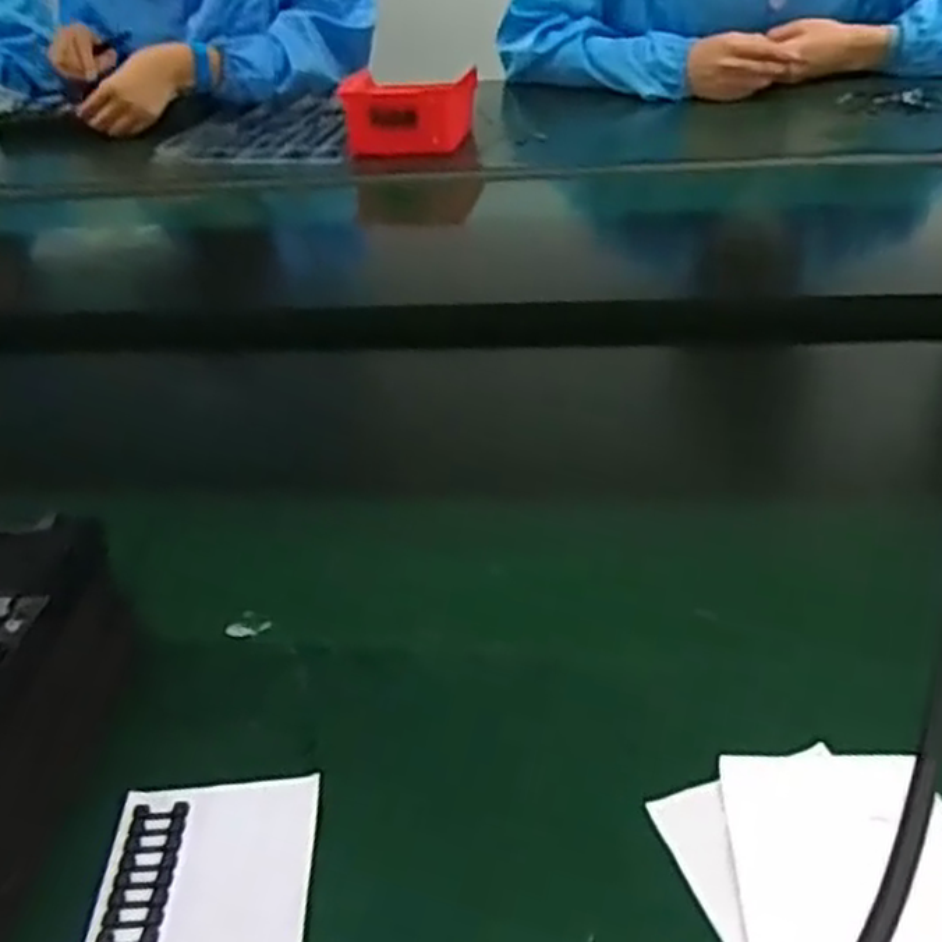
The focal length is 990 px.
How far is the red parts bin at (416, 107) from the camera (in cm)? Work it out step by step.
Edge pixels: (337, 94), (476, 90)
Real size ≈ 14.2 cm
Size in pixels = sqrt((476 - 337)^2 + (94 - 90)^2) = 139 px
Depth = focal length * real size / size in pixels = 990 * 14.2 / 139 = 101.1 cm
